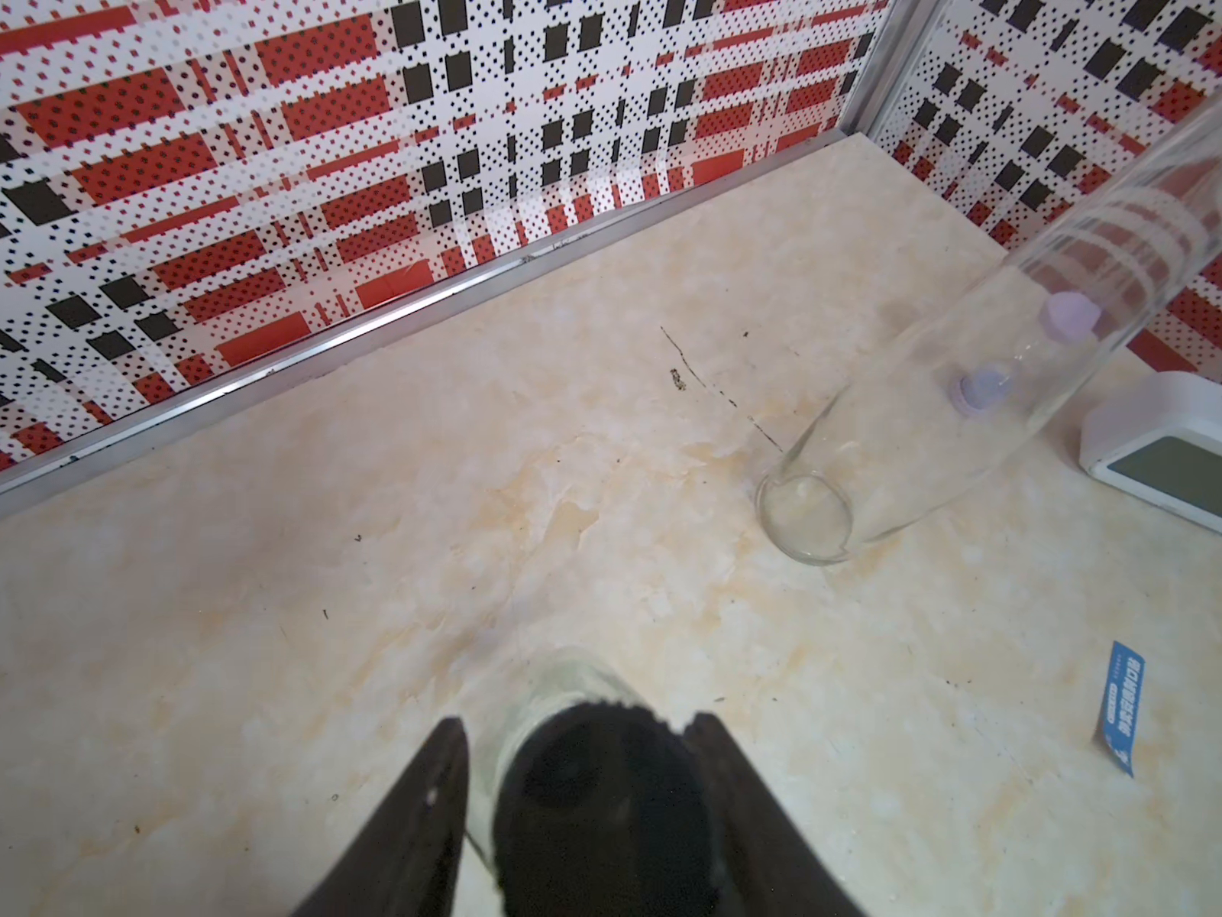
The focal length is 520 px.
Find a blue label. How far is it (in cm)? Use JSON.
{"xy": [1129, 666], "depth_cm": 34.1}
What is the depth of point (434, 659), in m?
0.318
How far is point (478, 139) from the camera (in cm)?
40.9
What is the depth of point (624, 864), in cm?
6.1
